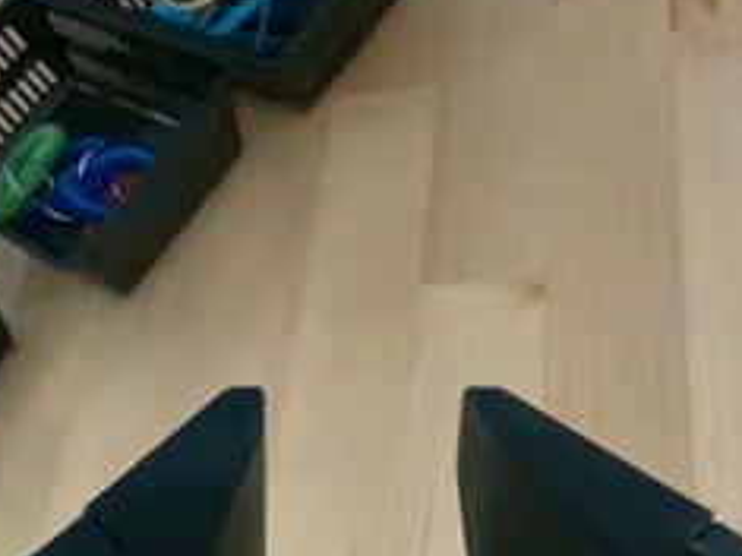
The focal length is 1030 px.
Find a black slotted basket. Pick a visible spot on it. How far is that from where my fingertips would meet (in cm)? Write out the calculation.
Where the fingertips would meet: at (359, 435), depth ≈ 11.0 cm
Black slotted basket: at (55, 61), depth ≈ 52.4 cm
Ahead = object depth - fingertip depth = 52.4 - 11.0 = 41.4 cm
Right of the fingertips ≈ -11.8 cm
Down from the fingertips ≈ -11.9 cm
Straight-line distance = √(ahead² + right² + down²) = √(41.4² + (-11.8)² + (-11.9)²) = 44.7 cm
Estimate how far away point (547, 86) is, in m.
0.42
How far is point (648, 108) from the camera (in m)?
0.40
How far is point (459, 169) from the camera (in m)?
0.41
